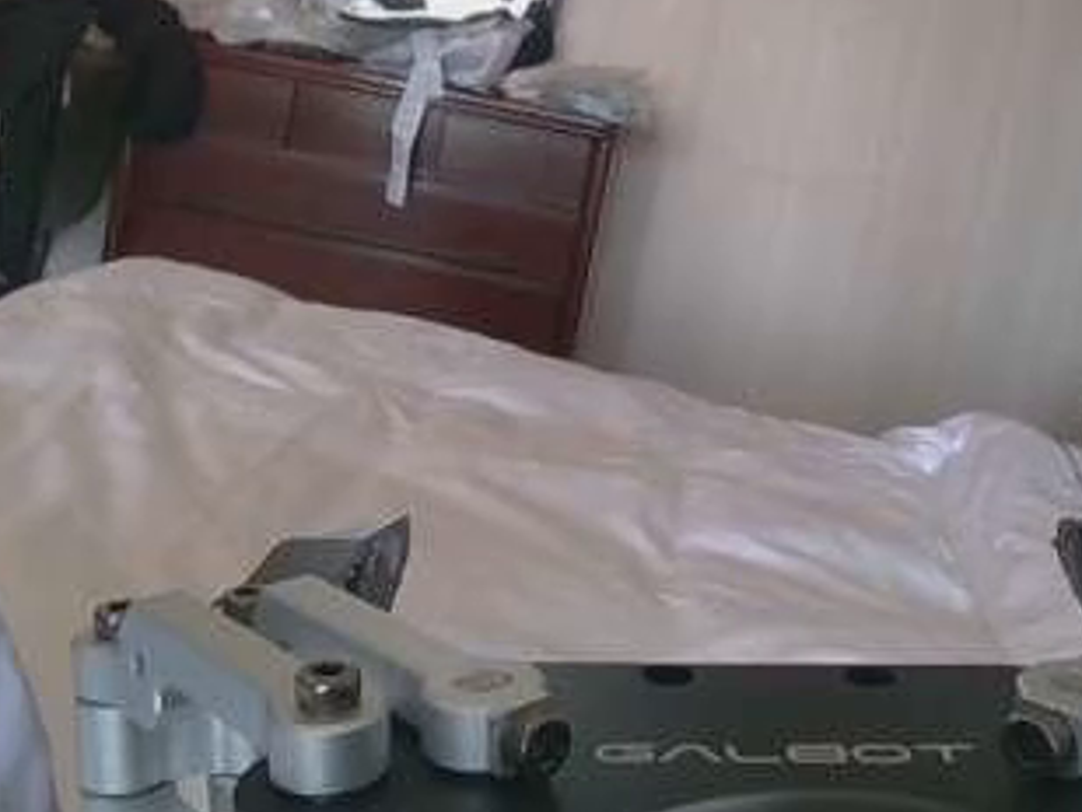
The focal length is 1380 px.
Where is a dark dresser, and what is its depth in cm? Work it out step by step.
Location: (271, 201)
Opposite edges: (166, 144), (593, 240)
Apparent size = √((593 - 166)² + (240 - 144)²) = 438 px
True size ≈ 105.7 cm
Distance = focal length · true size / apparent size = 1380 · 105.7 / 438 = 333.0 cm
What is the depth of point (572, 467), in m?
1.36
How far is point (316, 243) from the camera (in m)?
3.31
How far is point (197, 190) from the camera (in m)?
3.31
